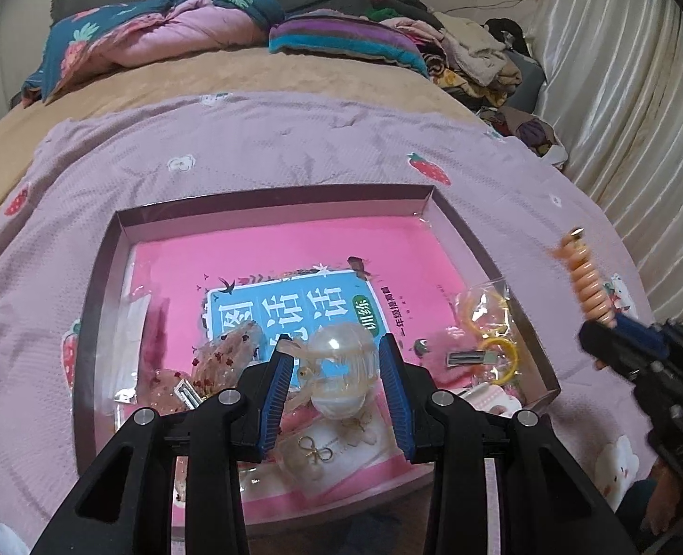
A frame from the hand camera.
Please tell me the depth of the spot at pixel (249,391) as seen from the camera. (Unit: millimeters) 82mm
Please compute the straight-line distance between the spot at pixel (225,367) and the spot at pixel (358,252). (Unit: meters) 0.150m
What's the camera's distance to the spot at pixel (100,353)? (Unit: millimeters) 135mm
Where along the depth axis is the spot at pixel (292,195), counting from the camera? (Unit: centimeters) 23.9cm
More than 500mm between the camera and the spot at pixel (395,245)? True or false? False
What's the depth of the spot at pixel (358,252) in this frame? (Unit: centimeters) 25.0cm
